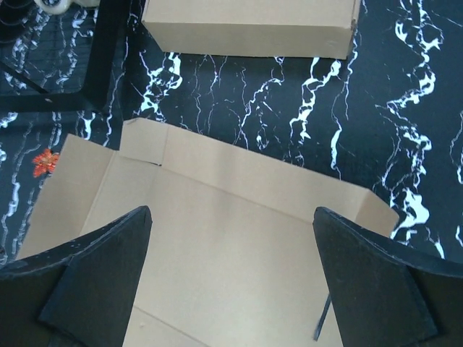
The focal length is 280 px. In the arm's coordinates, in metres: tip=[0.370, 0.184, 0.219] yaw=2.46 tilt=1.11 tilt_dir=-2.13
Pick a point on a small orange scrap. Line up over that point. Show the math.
Small orange scrap: at (45, 160)
Going straight down, the gripper lands at: (274, 229)
Error right in the image ≈ -0.339 m
Error up in the image ≈ 0.106 m
Image right, in the arm's axes = (cos(yaw), sin(yaw)) = (cos(2.46), sin(2.46)) = (-0.777, 0.630)
Image up, in the arm's axes = (-sin(yaw), cos(yaw)) = (-0.630, -0.777)
Move = error right · image right + error up · image up = -0.339 · (-0.777, 0.630) + 0.106 · (-0.630, -0.777) = (0.197, -0.296) m
Goal = tip + move = (0.370, 0.184) + (0.197, -0.296) = (0.567, -0.112) m
Distance to move = √(0.197² + (-0.296)²) = 0.356 m
Lined up before moving (within 0.02 m)? 0.356 ≥ 0.02, so no
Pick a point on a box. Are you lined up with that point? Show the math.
Box: at (256, 28)
Going straight down, the gripper lands at: (274, 229)
Error right in the image ≈ -0.005 m
Error up in the image ≈ 0.228 m
Image right, in the arm's axes = (cos(yaw), sin(yaw)) = (cos(2.46), sin(2.46)) = (-0.777, 0.630)
Image up, in the arm's axes = (-sin(yaw), cos(yaw)) = (-0.630, -0.777)
Move = error right · image right + error up · image up = -0.005 · (-0.777, 0.630) + 0.228 · (-0.630, -0.777) = (-0.140, -0.180) m
Goal = tip + move = (0.370, 0.184) + (-0.140, -0.180) = (0.230, 0.004) m
Distance to move = √((-0.140)² + (-0.180)²) = 0.228 m
Lined up (within 0.02 m)? 0.228 ≥ 0.02, so no
